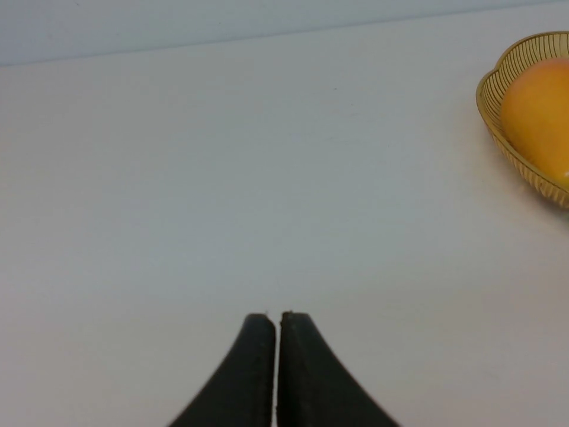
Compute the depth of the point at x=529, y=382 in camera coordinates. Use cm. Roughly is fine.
It's 25 cm away.
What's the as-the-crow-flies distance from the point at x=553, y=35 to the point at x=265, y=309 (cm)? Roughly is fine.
Best guess: 33 cm.
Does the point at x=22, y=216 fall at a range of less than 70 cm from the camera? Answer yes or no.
Yes
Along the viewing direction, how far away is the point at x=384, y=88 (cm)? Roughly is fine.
About 48 cm from the camera.
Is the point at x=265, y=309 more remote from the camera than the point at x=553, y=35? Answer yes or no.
No
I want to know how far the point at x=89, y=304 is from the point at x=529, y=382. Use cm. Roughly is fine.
Estimated: 24 cm.
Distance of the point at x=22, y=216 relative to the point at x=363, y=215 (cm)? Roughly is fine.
Around 24 cm, point to point.
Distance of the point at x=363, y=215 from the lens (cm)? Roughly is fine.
The depth is 35 cm.
